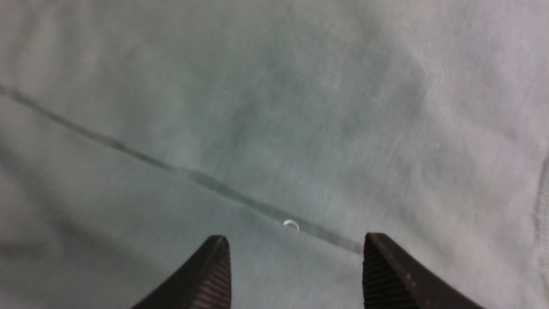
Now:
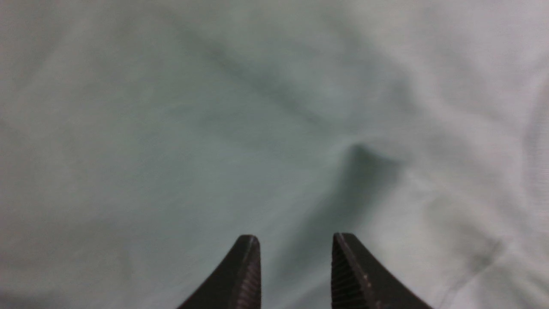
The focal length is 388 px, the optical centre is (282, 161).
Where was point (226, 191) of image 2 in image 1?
[198, 184]
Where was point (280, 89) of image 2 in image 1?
[270, 79]
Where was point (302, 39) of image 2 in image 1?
[301, 27]
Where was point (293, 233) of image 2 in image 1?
[266, 239]
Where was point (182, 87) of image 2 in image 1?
[164, 66]
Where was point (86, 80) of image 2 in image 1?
[62, 47]
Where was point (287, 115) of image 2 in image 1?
[275, 108]
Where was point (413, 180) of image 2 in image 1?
[407, 196]
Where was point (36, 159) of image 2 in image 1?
out of view
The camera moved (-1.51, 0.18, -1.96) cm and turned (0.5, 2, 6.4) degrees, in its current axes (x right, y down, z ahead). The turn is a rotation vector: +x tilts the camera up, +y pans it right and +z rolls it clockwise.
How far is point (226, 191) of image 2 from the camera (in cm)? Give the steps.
In image 1: (198, 184)
Lens distortion: small
Without the rotation = (198, 184) rotated by (-0.5, -2, -6.4) degrees = (187, 198)
Disparity in x = 187 - 226 = -39 px
Pixels from centre = 187 - 282 = -95 px
Depth = (focal length * move right - pixels from centre * move ahead) / disparity = (388 * (-1.51) - (-95) * (-1.96)) / (-39) = (-585.88 - 186.2) / (-39) = -772.08 / (-39) = 19.8 cm
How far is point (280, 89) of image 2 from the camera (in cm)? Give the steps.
In image 1: (270, 79)
Lens distortion: small
Without the rotation = (270, 79) rotated by (-0.5, -2, -6.4) degrees = (248, 85)
Disparity in x = 248 - 280 = -32 px
Pixels from centre = 248 - 282 = -34 px
Depth = (focal length * move right - pixels from centre * move ahead) / disparity = (388 * (-1.51) - (-34) * (-1.96)) / (-32) = (-585.88 - 66.64) / (-32) = -652.52 / (-32) = 20.4 cm
